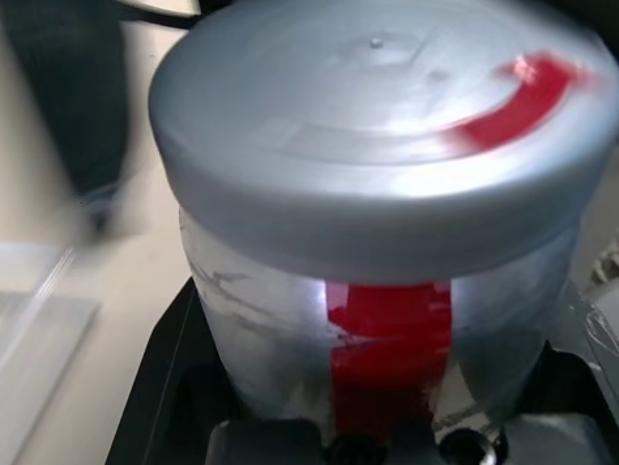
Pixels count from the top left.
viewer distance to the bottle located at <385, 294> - 57 mm
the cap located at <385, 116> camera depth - 56 mm
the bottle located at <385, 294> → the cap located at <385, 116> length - 20 mm
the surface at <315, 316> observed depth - 61 mm
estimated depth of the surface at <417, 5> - 72 mm
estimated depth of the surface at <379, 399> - 68 mm
